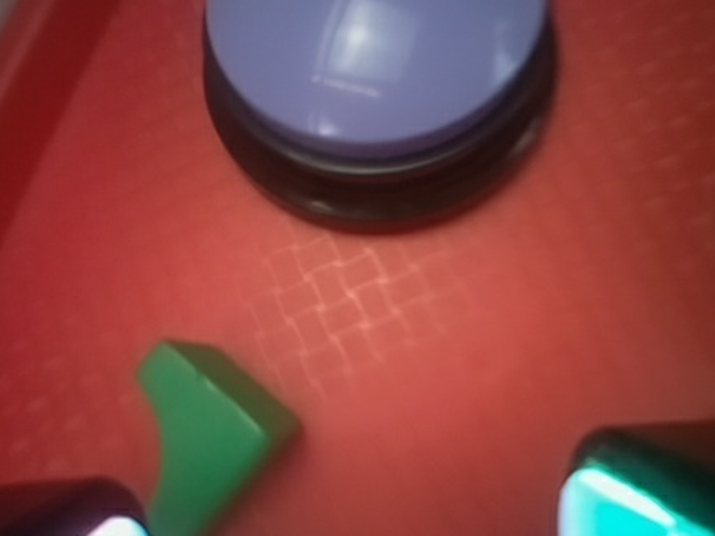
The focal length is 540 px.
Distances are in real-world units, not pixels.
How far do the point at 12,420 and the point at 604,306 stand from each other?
15.4 cm

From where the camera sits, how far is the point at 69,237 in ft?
0.468

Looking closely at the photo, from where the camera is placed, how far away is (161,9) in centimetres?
15.6

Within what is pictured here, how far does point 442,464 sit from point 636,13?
131 millimetres

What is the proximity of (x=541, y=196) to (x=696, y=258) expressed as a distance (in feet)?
0.135

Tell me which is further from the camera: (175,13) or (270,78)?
(175,13)

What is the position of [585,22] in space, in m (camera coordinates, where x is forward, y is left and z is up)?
(0.148, -0.062, 0.067)

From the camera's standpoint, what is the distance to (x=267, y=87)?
0.349 feet

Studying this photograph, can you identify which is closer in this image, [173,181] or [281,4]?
[281,4]

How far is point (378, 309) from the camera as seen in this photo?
0.134 metres

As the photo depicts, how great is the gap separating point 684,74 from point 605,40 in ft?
0.074

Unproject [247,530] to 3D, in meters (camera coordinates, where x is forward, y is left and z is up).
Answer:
(0.128, 0.027, -0.064)

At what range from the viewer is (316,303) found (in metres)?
0.135

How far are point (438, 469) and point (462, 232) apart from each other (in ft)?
0.192

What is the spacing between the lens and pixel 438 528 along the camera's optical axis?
0.125 meters

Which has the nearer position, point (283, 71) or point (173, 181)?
point (283, 71)

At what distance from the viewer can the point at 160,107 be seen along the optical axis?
149 mm

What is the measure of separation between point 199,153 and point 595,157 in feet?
0.336

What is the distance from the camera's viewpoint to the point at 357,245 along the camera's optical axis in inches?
5.41

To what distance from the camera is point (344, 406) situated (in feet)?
0.430

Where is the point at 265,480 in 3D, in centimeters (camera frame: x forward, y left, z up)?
(13.0, 2.3, -5.2)
